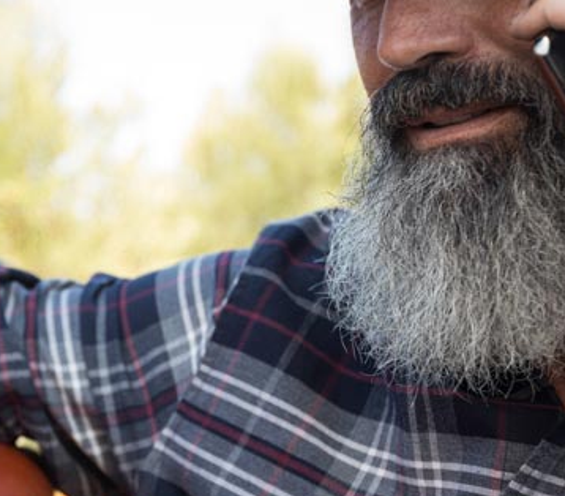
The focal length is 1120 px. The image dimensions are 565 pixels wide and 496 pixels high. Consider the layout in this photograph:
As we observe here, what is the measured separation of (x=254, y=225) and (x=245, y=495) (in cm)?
2328

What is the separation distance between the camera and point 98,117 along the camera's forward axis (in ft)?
73.2

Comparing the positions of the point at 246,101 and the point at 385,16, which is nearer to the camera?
the point at 385,16

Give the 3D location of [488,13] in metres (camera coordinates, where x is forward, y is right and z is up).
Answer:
(1.22, 0.22, 0.24)

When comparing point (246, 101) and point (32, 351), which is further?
point (246, 101)

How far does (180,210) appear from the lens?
76.0ft

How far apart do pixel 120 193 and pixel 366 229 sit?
20847mm

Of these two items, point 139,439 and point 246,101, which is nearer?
point 139,439

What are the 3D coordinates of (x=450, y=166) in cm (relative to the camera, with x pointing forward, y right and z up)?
(123, 18, 9)

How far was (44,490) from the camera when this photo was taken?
1290mm

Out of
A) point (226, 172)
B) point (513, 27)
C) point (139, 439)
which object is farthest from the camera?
point (226, 172)

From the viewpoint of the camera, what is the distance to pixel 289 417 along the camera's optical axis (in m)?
1.26

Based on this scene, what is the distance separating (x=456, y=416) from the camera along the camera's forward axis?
3.91 feet

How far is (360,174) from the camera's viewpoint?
139 cm

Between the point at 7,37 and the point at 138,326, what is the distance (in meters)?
21.2

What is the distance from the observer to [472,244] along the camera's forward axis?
1.24 meters

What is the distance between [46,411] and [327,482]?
384 millimetres

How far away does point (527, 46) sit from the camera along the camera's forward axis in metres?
1.20

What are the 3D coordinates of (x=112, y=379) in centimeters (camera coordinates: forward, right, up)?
(138, -21, -16)

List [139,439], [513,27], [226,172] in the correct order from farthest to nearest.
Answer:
1. [226,172]
2. [139,439]
3. [513,27]

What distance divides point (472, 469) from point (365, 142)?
43 centimetres

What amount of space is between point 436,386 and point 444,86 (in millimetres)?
321

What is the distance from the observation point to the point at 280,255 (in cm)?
142
